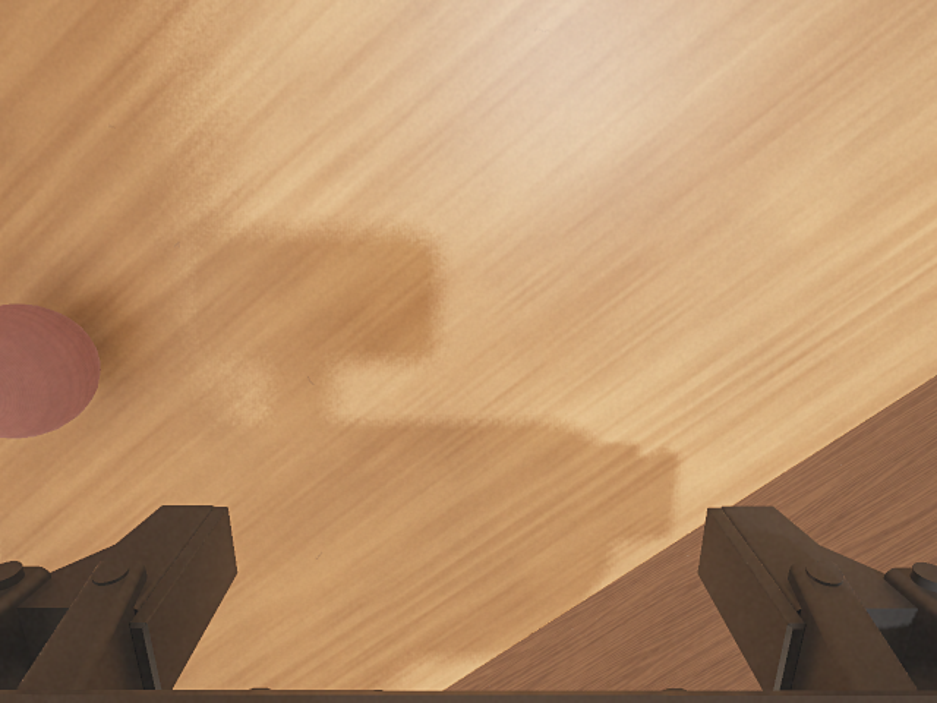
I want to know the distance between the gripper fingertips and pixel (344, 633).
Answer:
9.5 cm
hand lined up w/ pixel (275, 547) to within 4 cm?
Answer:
No
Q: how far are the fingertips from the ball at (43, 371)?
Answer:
9.6 cm
